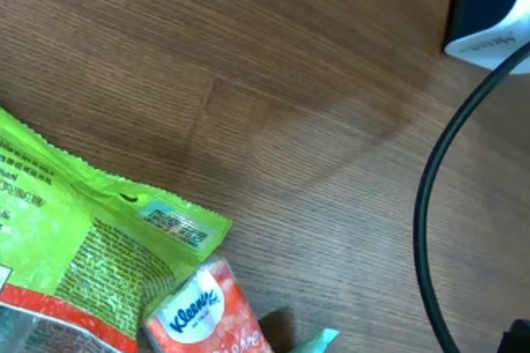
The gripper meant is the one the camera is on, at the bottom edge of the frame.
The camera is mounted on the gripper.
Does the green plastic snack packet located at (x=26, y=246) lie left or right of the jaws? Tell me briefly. From what I can see, left.
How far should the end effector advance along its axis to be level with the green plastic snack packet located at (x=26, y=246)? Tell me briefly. Roughly 0.102 m ahead of the tips.
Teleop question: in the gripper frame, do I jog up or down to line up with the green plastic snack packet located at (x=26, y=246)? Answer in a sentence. You'd move down.
